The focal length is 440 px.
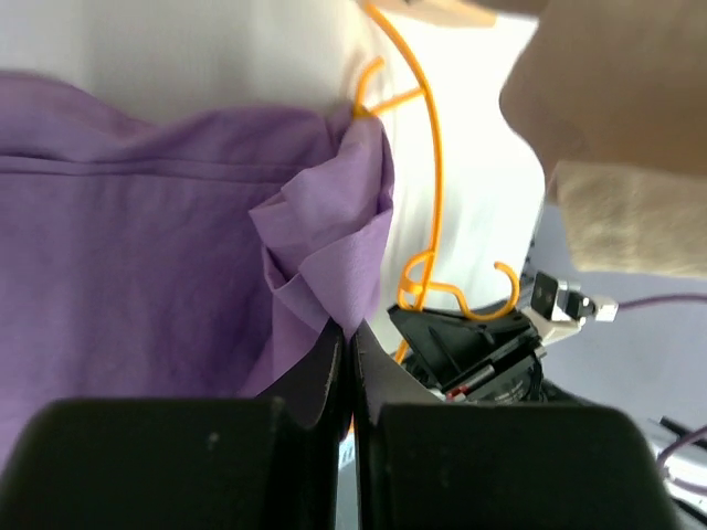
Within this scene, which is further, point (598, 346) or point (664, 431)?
point (598, 346)

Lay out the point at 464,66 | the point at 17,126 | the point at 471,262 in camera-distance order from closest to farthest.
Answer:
the point at 17,126
the point at 464,66
the point at 471,262

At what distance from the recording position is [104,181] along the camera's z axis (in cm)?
21.6

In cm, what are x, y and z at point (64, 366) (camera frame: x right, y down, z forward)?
(-14.6, 5.0, 21.6)

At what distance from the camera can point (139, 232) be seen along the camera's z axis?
0.234m

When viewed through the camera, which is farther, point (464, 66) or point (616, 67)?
point (464, 66)

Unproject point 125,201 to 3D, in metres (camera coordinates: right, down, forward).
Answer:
(-0.120, -0.034, 0.225)

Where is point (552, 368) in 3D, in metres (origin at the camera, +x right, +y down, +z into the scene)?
(0.384, 0.195, 0.834)

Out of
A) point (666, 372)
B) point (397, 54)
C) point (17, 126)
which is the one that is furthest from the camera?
point (666, 372)

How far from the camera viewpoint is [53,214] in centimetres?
20.3

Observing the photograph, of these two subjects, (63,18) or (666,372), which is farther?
(666,372)

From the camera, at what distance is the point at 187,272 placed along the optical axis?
0.840 feet

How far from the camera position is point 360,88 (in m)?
0.318

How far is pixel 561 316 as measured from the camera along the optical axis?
0.394m

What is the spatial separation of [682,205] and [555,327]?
0.955 feet

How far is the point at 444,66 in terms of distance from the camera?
391 mm

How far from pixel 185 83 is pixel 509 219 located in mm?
492

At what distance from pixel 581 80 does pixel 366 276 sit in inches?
3.87

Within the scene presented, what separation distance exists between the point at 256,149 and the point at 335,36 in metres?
0.099

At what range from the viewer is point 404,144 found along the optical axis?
390mm

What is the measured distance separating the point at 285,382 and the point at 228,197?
0.666ft

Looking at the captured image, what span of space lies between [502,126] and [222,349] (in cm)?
40.4

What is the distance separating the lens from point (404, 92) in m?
0.365
